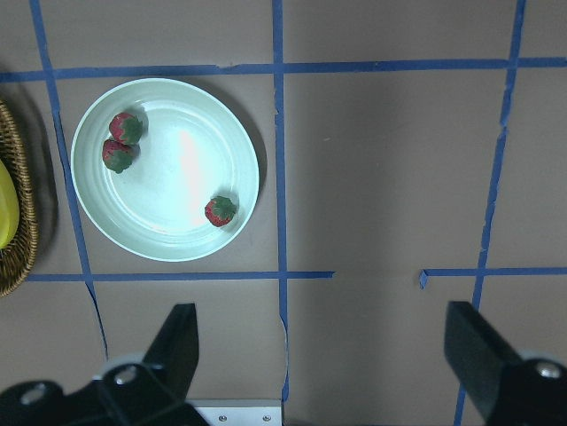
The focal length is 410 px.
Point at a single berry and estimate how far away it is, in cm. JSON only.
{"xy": [219, 211], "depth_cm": 43.9}
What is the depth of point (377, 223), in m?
0.480
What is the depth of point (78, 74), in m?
0.429
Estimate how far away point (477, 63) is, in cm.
42.1
